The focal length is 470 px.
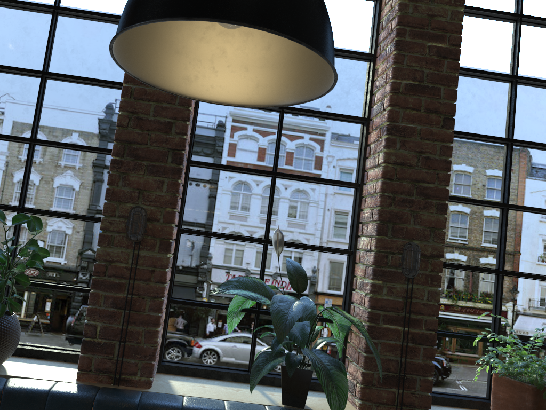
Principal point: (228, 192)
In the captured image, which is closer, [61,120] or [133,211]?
[133,211]

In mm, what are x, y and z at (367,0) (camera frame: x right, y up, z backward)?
(738, 1027, -2508)

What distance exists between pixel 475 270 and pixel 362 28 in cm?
138

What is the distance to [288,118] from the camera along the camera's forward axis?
7.94 feet

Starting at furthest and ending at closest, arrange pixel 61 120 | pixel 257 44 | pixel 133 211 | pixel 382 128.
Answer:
1. pixel 61 120
2. pixel 382 128
3. pixel 133 211
4. pixel 257 44

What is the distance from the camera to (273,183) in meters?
2.36

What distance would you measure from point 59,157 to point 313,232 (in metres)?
1.32

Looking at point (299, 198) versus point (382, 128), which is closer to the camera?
point (382, 128)

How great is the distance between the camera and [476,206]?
8.00ft

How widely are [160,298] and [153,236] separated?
0.27m

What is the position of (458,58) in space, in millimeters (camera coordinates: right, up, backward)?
(1073, 627, -2196)

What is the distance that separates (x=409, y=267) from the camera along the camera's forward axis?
2033 millimetres

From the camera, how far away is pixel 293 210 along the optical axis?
238 centimetres

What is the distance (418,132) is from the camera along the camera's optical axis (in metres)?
2.17

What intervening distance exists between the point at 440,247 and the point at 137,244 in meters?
1.34

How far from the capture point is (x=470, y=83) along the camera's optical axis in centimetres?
250

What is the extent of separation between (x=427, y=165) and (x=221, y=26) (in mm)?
1282

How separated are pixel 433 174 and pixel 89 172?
1633 millimetres

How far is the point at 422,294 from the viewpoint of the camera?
81.9 inches

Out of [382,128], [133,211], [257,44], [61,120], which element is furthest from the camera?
[61,120]

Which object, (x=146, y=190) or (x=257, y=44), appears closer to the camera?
(x=257, y=44)

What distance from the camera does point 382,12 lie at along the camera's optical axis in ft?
8.00

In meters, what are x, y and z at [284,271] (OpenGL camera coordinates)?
(0.28, -0.39, -2.35)
